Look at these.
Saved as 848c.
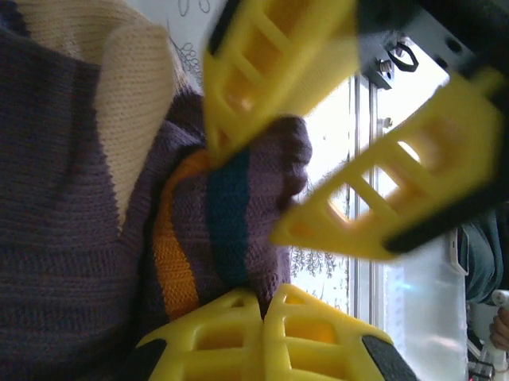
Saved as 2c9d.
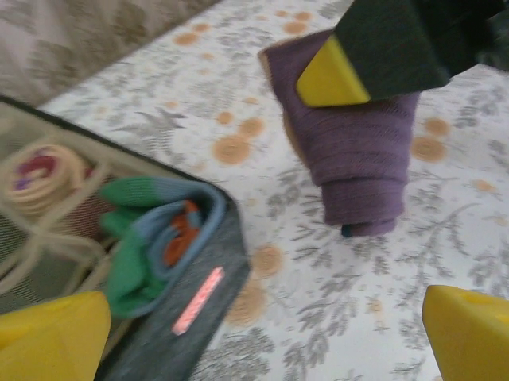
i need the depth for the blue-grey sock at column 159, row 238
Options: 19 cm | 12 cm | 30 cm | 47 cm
19 cm
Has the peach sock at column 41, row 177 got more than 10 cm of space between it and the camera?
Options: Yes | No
Yes
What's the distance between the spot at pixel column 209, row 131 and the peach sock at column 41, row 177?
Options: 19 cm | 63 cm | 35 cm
19 cm
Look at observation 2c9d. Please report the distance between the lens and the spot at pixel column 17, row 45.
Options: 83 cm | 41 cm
41 cm
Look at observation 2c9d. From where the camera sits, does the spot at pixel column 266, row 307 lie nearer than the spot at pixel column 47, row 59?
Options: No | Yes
Yes
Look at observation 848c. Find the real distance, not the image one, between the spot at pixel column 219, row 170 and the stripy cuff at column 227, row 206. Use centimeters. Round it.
1 cm.
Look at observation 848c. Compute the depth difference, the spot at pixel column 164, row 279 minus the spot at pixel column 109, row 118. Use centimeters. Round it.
2 cm.
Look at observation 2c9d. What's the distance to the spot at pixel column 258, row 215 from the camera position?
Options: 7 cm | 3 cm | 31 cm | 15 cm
31 cm
